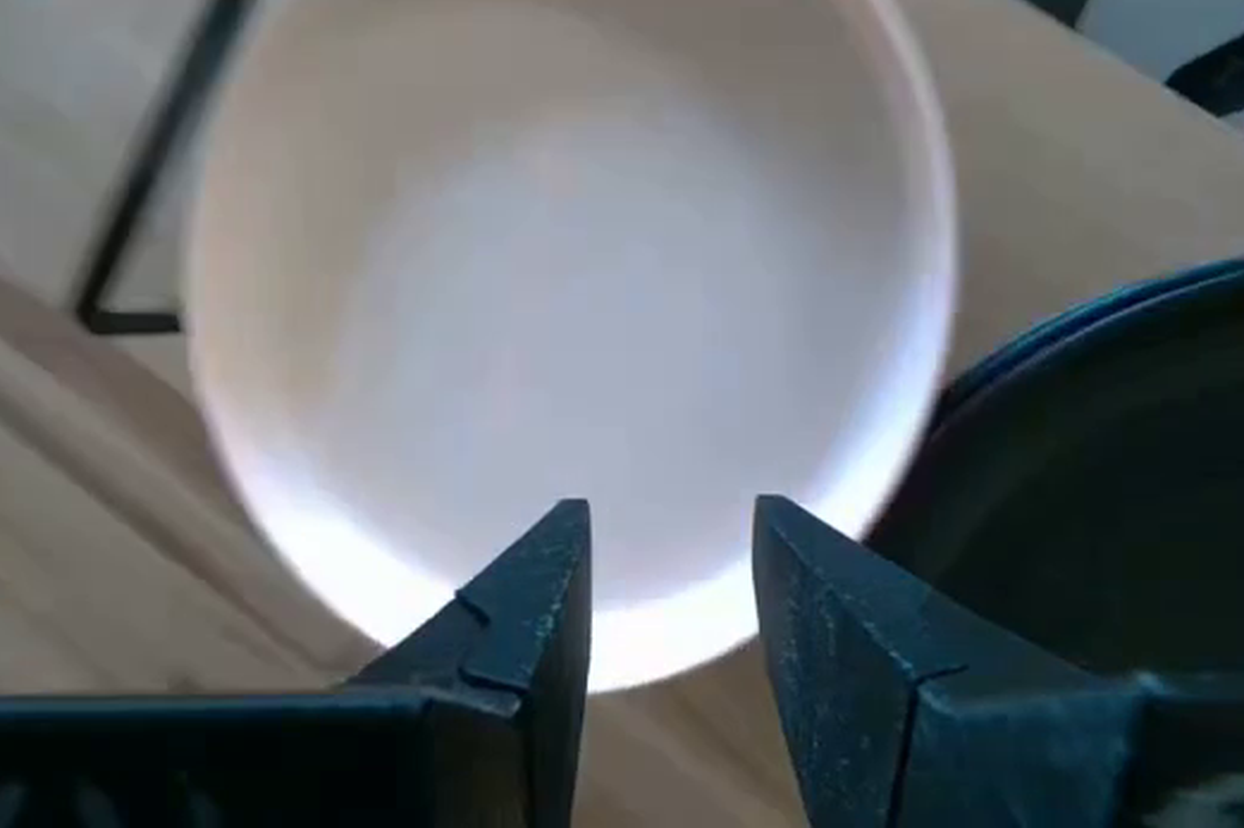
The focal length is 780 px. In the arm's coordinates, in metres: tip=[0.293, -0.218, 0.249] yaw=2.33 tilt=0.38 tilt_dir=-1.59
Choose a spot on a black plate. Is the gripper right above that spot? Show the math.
Black plate: at (1121, 509)
Spot straight below the gripper: (743, 439)
Gap right in the picture ≈ 0.084 m
Gap up in the picture ≈ -0.011 m
Picture right, in the arm's axes = (cos(yaw), sin(yaw)) = (cos(2.33), sin(2.33)) = (-0.688, 0.725)
Picture up, in the arm's axes = (-sin(yaw), cos(yaw)) = (-0.725, -0.688)
Move = gap right × picture right + gap up × picture up = 0.084 × (-0.688, 0.725) + (-0.011) × (-0.725, -0.688) = (-0.050, 0.068) m
Target = tip + move = (0.293, -0.218) + (-0.050, 0.068) = (0.243, -0.150) m
Length of the move = √((-0.050)² + 0.068²) = 0.084 m
Lined up (within 0.02 m)? 0.084 ≥ 0.02, so no
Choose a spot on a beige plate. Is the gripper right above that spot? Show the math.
Beige plate: at (574, 242)
Spot straight below the gripper: (743, 439)
Gap right in the picture ≈ -0.049 m
Gap up in the picture ≈ 0.052 m
Picture right, in the arm's axes = (cos(yaw), sin(yaw)) = (cos(2.33), sin(2.33)) = (-0.688, 0.725)
Picture up, in the arm's axes = (-sin(yaw), cos(yaw)) = (-0.725, -0.688)
Move = gap right × picture right + gap up × picture up = -0.049 × (-0.688, 0.725) + 0.052 × (-0.725, -0.688) = (-0.004, -0.071) m
Target = tip + move = (0.293, -0.218) + (-0.004, -0.071) = (0.289, -0.289) m
Length of the move = √((-0.004)² + (-0.071)²) = 0.071 m
Lined up (within 0.02 m)? 0.071 ≥ 0.02, so no
